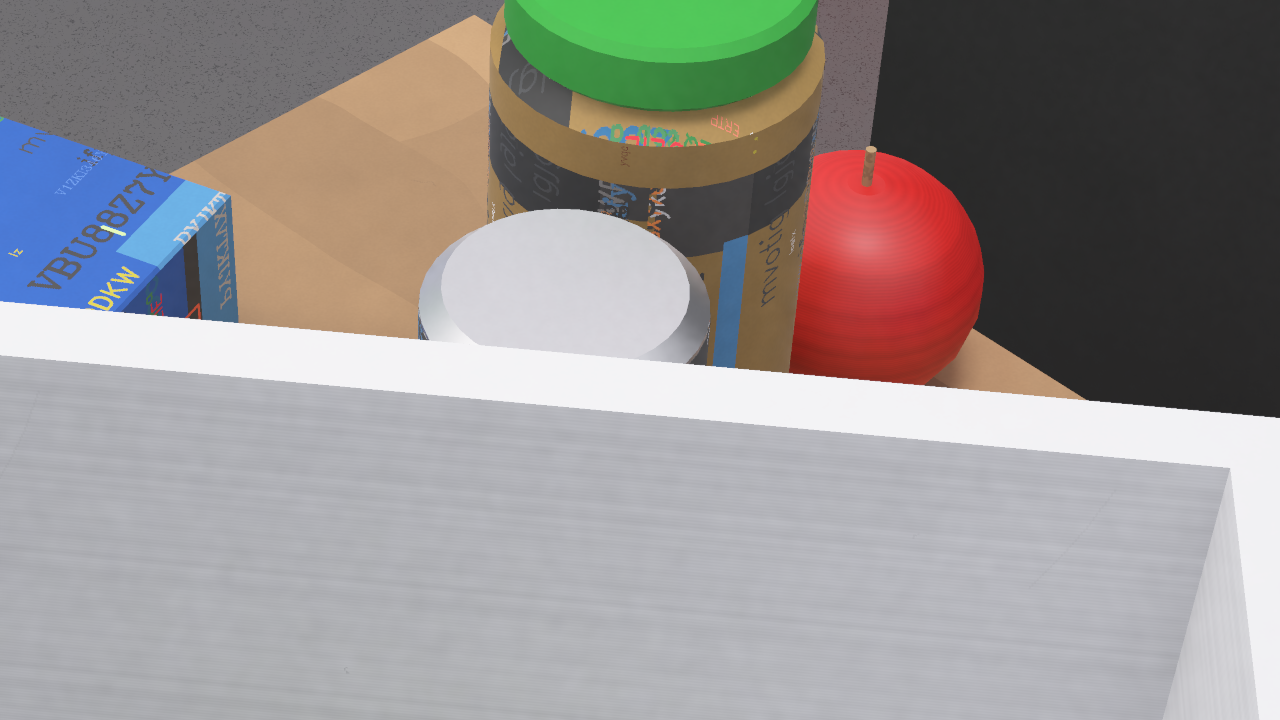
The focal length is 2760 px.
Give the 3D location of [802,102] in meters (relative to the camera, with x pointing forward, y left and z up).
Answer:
(0.548, -0.032, 0.051)

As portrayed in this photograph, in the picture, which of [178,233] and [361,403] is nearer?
[361,403]

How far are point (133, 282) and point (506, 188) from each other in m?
0.087

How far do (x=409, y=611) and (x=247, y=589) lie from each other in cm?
2.7

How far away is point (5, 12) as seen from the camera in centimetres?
197.4

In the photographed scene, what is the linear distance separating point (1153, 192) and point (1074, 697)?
50.3 cm

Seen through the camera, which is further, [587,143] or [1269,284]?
[1269,284]

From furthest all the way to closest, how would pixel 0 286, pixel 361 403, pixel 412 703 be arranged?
pixel 0 286
pixel 412 703
pixel 361 403

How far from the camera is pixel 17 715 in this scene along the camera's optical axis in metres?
0.481

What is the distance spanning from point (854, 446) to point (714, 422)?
0.022 meters

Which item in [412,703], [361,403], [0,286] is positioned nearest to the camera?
[361,403]

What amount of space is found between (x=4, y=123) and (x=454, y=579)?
230mm

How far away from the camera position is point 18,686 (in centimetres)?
47.6

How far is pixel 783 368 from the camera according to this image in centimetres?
60.3

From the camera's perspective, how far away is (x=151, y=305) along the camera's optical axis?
0.595 meters

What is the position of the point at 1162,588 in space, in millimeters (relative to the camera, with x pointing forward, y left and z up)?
(438, -83, -36)

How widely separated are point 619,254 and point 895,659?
98mm

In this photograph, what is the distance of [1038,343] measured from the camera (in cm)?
101.3

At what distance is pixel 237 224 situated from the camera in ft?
2.355

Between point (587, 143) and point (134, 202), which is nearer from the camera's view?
point (587, 143)

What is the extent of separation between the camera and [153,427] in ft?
1.418

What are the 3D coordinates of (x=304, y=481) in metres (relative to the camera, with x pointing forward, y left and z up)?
(0.438, 0.053, -0.019)

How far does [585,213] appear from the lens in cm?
51.5
